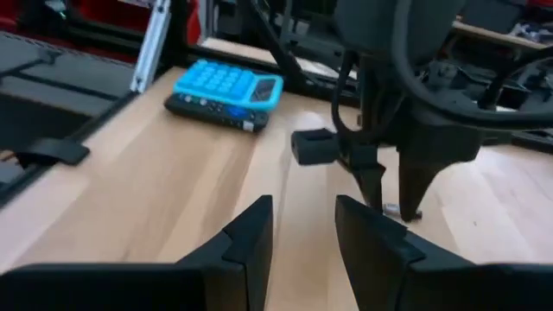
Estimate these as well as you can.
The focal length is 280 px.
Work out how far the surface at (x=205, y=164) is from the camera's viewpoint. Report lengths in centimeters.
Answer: 31.4 centimeters
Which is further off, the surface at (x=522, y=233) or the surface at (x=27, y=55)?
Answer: the surface at (x=27, y=55)
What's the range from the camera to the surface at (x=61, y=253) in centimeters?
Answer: 21.0 centimeters
